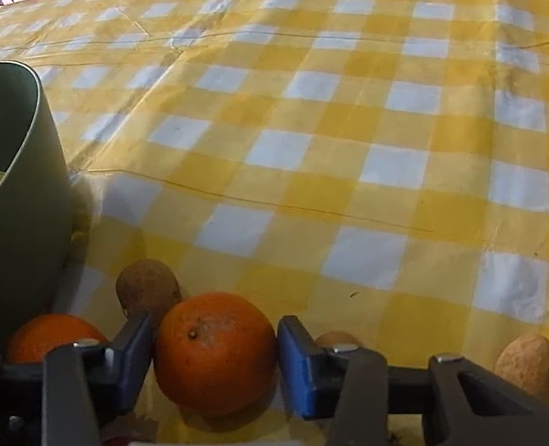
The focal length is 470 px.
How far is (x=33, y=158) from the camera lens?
16.4 centimetres

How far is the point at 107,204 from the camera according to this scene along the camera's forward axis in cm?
24.4

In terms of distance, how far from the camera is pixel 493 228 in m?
0.191

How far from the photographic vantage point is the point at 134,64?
34.7cm

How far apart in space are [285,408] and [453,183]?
0.126 metres

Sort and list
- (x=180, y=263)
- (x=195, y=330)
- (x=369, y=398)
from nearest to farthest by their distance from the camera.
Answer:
1. (x=369, y=398)
2. (x=195, y=330)
3. (x=180, y=263)

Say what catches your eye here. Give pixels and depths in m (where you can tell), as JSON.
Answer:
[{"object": "small tan fruit", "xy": [338, 340]}, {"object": "small brown fruit", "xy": [148, 286], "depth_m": 0.184}, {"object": "tablecloth", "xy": [413, 103], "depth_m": 0.253}, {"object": "round tan fruit", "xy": [530, 367], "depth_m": 0.132}]

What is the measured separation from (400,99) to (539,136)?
0.082 meters

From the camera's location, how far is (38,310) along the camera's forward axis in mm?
190

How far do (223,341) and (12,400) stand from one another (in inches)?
2.42

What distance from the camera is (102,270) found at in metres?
0.216

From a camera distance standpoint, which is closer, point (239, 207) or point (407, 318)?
point (407, 318)

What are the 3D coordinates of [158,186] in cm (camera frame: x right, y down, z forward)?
(-6.1, -1.9, 24.6)

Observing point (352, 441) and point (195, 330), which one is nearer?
point (352, 441)

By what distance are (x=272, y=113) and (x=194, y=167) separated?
0.057 meters

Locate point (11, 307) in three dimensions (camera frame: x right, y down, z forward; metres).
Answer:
(-0.105, 0.035, 0.167)

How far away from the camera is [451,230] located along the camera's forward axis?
0.195 meters

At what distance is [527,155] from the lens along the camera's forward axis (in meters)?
0.213
